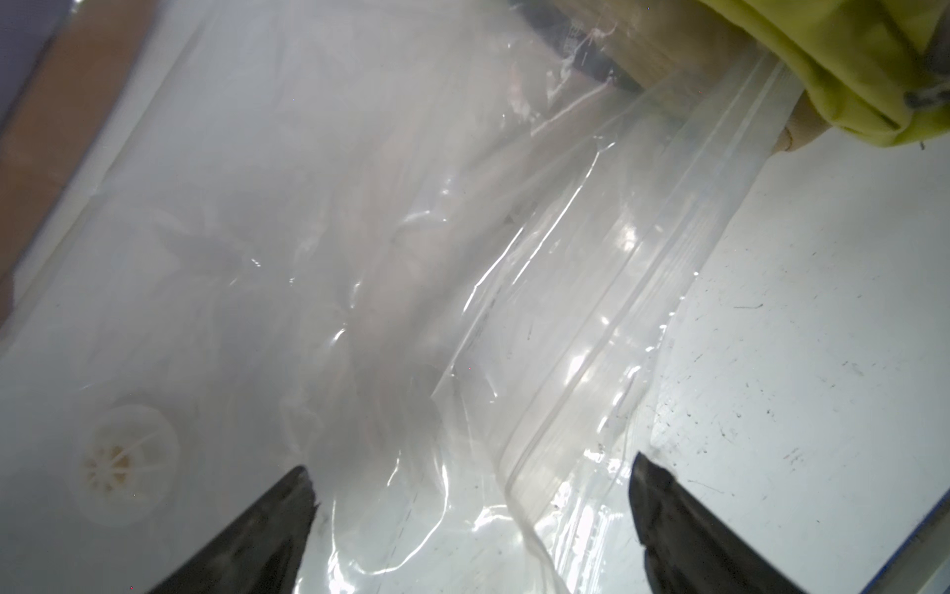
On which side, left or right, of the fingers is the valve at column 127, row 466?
left

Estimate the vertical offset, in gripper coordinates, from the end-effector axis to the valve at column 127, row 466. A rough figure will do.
7 cm down

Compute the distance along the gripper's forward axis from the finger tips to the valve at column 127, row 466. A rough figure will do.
5 cm

